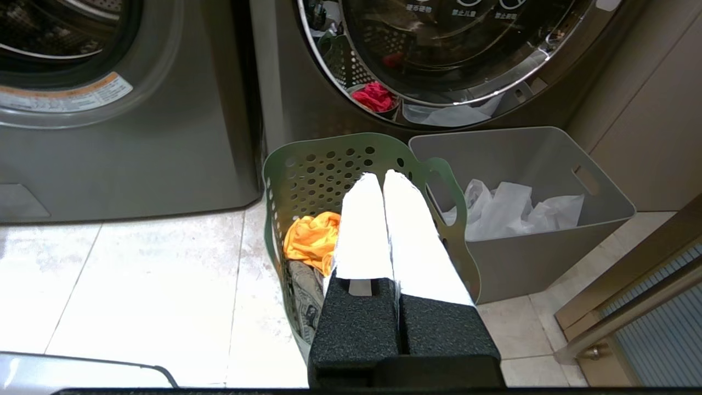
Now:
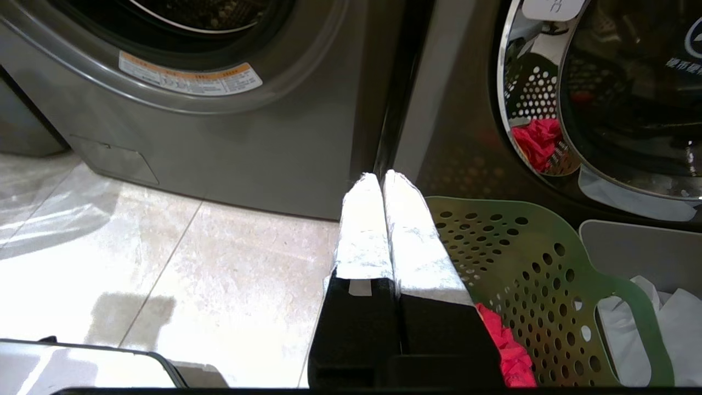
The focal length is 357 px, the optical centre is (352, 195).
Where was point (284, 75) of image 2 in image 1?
[150, 77]
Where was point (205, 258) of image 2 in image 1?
[116, 270]
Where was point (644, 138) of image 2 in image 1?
[422, 65]
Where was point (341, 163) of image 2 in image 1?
[224, 152]
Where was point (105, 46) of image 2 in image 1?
out of view
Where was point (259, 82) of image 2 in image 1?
[129, 88]
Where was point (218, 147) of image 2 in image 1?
[105, 158]
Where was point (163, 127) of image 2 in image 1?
[43, 149]
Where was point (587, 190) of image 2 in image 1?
[407, 116]
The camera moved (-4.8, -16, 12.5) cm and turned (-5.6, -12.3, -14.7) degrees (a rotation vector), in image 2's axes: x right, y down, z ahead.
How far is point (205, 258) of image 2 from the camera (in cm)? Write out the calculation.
Match in image 1: (116, 270)
Lens distortion: small
Corrected for the turn = (116, 270) rotated by (5.6, 12.3, 14.7) degrees = (209, 183)
Disparity in y = 183 - 258 = -75 px
Pixels from centre = 183 - 195 = -12 px
Depth = (focal length * move down - pixels from centre * move ahead) / disparity = (357 * (-16) - (-12) * 12.5) / (-75) = (-5712 - (-150)) / (-75) = -5562 / (-75) = 74.2 cm
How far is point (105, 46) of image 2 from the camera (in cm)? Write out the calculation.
Match in image 1: out of view, so can't triangulate
Depth by eye ≈ 54.8 cm
